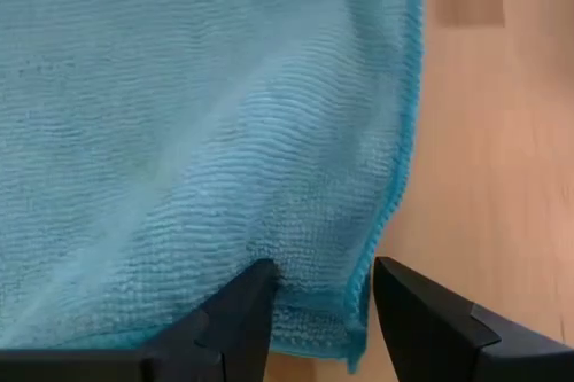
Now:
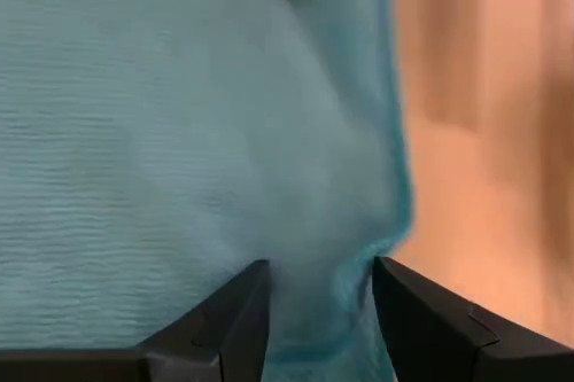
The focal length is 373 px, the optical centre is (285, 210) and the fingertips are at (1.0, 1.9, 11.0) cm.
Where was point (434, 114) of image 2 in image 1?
[447, 17]
